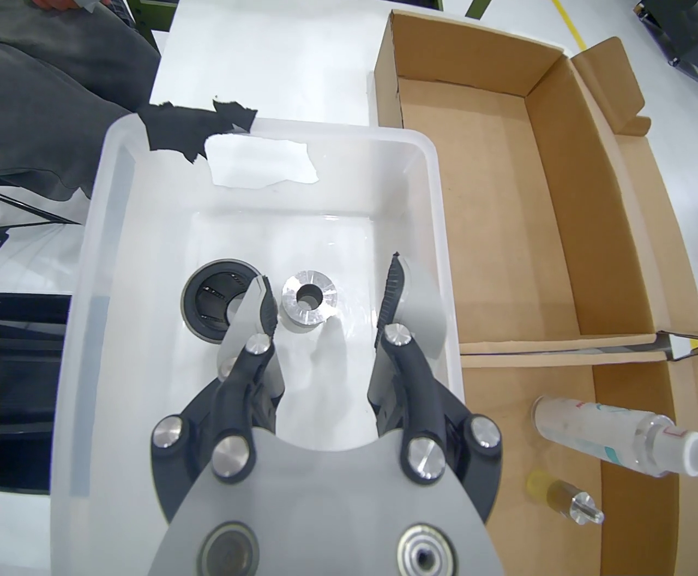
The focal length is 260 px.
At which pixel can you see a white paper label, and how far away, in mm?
(260, 162), 182 mm

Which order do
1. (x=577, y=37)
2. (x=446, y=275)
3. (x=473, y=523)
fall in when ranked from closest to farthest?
(x=473, y=523)
(x=446, y=275)
(x=577, y=37)

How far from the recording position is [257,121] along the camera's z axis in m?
0.152

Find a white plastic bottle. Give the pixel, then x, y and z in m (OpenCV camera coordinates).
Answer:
(601, 433), at (0.185, 0.111, 0.166)

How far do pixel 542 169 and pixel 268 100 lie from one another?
32.7 cm

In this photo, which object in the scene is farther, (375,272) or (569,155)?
(569,155)

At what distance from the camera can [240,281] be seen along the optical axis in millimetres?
169

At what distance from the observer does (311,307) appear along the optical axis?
0.666 ft

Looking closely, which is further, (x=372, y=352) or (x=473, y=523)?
(x=372, y=352)

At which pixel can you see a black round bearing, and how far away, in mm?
[215,300], 179 mm

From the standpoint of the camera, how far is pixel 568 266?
26.8 cm

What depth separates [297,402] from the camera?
21.1 centimetres

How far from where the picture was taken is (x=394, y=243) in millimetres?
215

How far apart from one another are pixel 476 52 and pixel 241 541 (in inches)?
16.06

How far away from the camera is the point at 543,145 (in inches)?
11.66

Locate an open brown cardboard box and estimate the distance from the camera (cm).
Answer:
(491, 217), 27.2 cm

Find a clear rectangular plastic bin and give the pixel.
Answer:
(437, 180)

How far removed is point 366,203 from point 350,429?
0.195m

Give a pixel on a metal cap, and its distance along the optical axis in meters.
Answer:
(566, 499), 0.177 meters

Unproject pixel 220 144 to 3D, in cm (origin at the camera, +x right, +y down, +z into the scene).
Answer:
(-7.7, -8.5, 16.4)

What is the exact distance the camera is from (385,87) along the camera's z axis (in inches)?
9.89

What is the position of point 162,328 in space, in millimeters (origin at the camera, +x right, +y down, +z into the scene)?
(-144, 42, 207)

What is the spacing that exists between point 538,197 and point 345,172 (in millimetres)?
243
